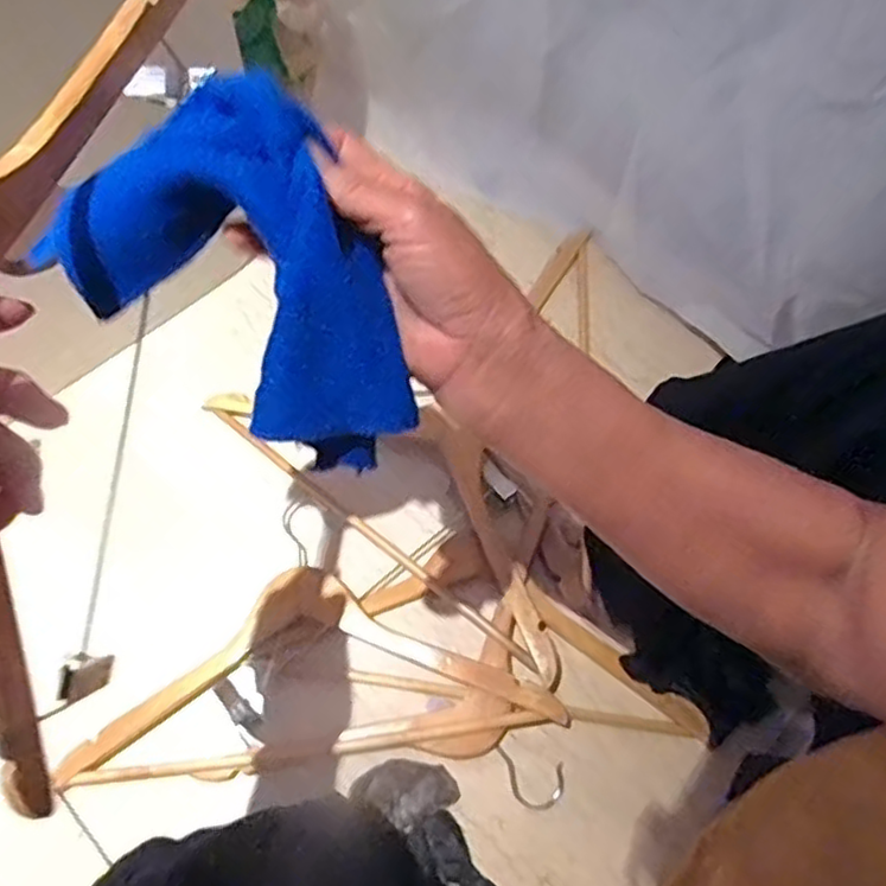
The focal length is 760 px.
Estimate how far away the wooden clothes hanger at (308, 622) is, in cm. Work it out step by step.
Edge pixels: (56, 769), (586, 720)
Actual span ≈ 46.4 cm
Span in the image = √((586 - 56)² + (769 - 720)²) = 532 px
Distance from the camera = focal length · actual span / span in the image = 760 · 46.4 / 532 = 66.3 cm
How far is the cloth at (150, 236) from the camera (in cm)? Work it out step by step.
Edge pixels: (83, 181), (418, 426)
Actual span ≈ 17.7 cm
Span in the image = √((418 - 83)² + (426 - 181)²) = 415 px
Distance from the camera = focal length · actual span / span in the image = 760 · 17.7 / 415 = 32.4 cm
